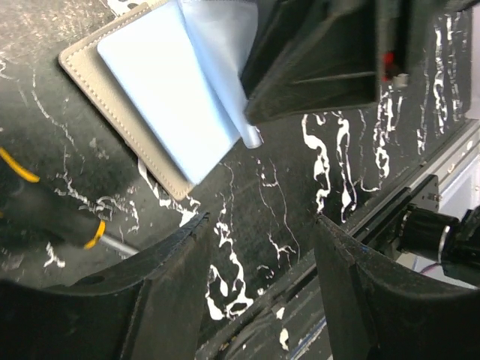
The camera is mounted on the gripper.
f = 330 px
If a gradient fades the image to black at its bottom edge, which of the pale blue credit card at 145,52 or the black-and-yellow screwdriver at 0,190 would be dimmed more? the black-and-yellow screwdriver
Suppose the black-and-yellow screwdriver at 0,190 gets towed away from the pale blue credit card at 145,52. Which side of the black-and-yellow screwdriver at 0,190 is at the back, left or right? right
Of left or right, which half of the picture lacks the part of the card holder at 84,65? right
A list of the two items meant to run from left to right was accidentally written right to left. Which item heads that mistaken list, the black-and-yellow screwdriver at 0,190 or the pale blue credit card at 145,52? the pale blue credit card
